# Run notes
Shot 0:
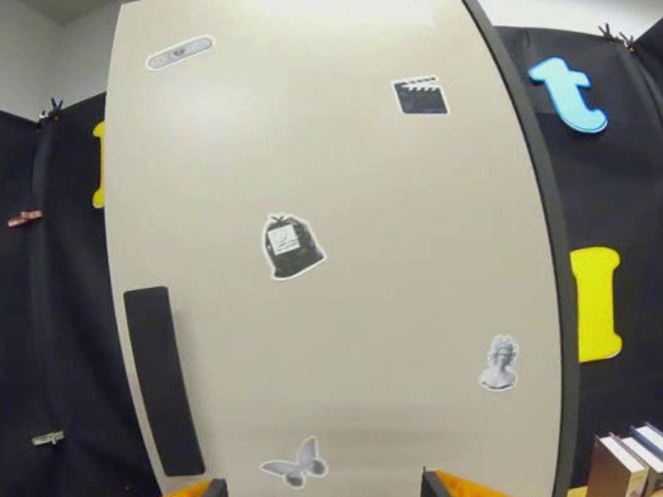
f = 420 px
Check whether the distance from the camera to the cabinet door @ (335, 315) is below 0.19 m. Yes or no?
no

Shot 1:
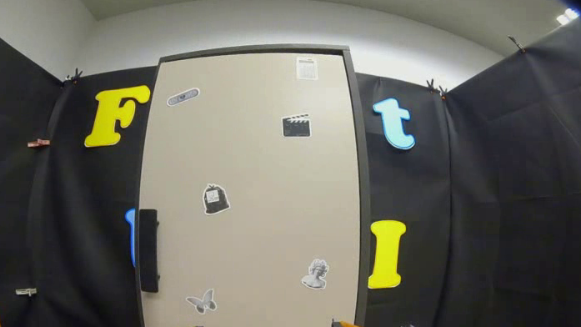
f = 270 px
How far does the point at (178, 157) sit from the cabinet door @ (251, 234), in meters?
0.179

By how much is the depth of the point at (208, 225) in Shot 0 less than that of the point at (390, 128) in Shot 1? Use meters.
0.729

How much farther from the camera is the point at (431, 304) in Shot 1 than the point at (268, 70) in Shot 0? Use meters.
0.506

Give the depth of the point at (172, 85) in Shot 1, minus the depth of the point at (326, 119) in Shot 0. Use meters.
0.108

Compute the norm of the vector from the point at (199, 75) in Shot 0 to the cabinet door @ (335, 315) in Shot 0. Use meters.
0.290

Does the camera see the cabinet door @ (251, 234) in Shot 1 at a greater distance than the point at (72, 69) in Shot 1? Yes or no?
no

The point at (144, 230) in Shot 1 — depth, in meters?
0.346

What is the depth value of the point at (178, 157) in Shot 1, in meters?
0.397

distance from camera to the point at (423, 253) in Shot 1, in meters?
0.920

